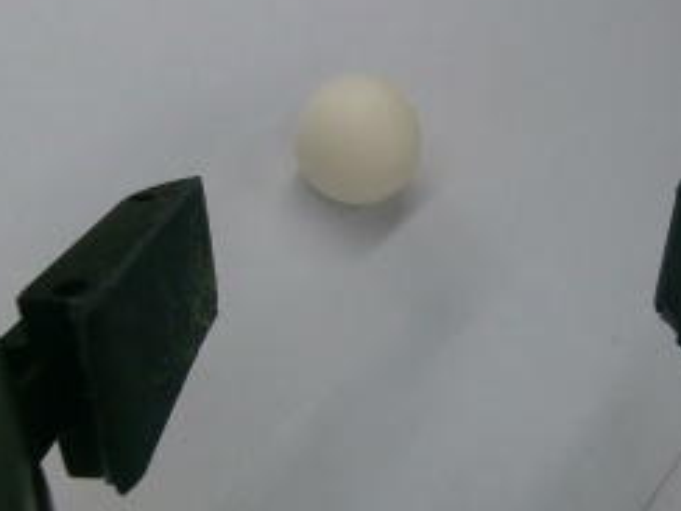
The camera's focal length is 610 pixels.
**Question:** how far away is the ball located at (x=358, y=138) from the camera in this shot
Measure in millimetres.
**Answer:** The estimated depth of the ball located at (x=358, y=138) from the camera is 176 mm.

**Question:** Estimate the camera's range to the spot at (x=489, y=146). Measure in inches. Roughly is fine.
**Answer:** The range from the camera to the spot at (x=489, y=146) is 9 in.

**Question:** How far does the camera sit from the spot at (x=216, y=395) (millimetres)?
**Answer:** The range from the camera to the spot at (x=216, y=395) is 172 mm.

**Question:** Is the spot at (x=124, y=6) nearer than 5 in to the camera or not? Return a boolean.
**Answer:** False

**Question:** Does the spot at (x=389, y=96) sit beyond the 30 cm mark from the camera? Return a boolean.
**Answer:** False

